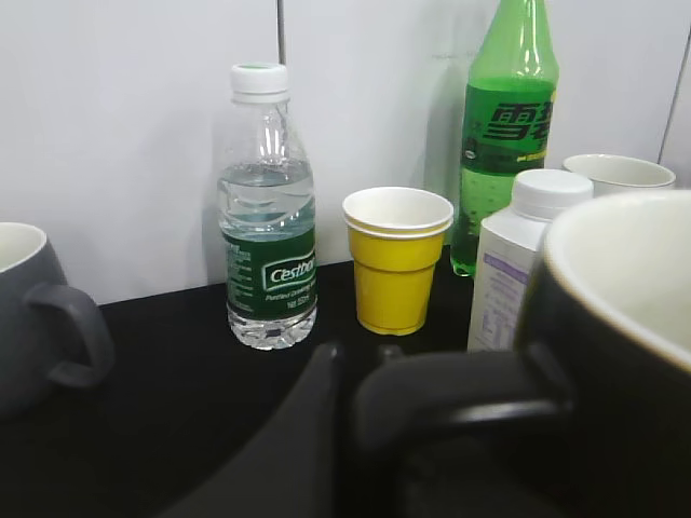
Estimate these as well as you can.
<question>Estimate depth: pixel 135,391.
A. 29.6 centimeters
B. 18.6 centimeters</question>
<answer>A</answer>
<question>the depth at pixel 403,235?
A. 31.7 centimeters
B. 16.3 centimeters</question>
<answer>A</answer>
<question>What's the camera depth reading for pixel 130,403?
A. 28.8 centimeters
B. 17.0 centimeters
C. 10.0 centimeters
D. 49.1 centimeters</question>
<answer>A</answer>
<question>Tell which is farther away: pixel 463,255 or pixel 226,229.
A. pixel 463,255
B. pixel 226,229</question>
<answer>A</answer>
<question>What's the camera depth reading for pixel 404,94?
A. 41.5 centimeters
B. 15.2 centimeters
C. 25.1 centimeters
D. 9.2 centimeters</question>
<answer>A</answer>
